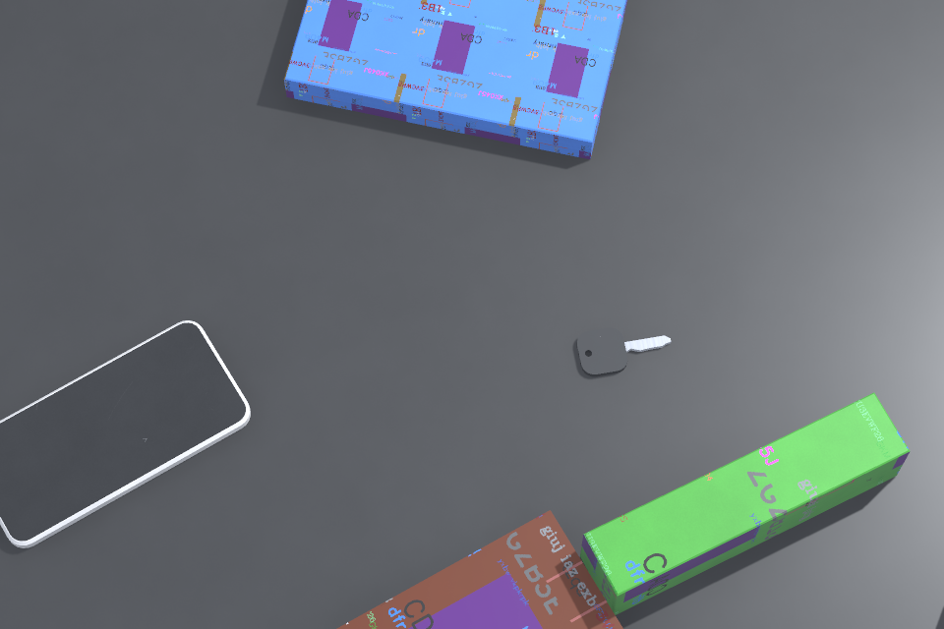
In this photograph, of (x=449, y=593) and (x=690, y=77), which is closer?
(x=449, y=593)

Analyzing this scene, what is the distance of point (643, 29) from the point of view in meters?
1.322

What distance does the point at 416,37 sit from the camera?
4.245ft

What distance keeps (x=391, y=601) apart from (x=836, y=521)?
9.67 inches

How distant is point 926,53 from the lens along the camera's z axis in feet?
4.318

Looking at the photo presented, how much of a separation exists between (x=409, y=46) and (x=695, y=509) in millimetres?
326

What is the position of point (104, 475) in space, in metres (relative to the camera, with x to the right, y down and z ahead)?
(-0.199, 0.087, 1.208)

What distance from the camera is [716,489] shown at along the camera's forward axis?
46.00 inches

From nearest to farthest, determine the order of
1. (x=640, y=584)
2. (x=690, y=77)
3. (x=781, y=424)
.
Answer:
(x=640, y=584) < (x=781, y=424) < (x=690, y=77)

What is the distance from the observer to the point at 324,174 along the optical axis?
4.220 feet

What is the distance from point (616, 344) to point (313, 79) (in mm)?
234

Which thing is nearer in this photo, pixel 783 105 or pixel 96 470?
pixel 96 470

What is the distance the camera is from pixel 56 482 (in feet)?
3.959

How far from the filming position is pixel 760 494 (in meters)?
1.167

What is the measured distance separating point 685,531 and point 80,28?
47.5 centimetres

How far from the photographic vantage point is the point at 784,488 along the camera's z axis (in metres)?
1.168

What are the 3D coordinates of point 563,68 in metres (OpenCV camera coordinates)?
(0.053, -0.142, 1.286)
